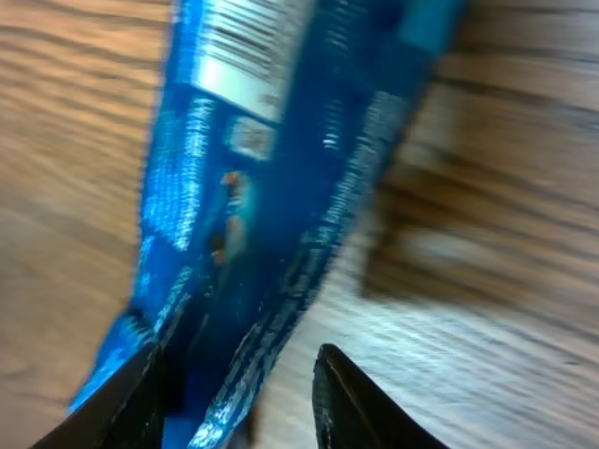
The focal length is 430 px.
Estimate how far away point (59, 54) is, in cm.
12.9
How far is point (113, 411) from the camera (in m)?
0.064
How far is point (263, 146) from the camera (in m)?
0.099
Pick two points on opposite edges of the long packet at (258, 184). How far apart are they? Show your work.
True span ~ 5.7 cm
Endpoints: (152, 135), (350, 228)
Apparent span = sqrt((350 - 152)**2 + (228 - 135)**2) = 219 px
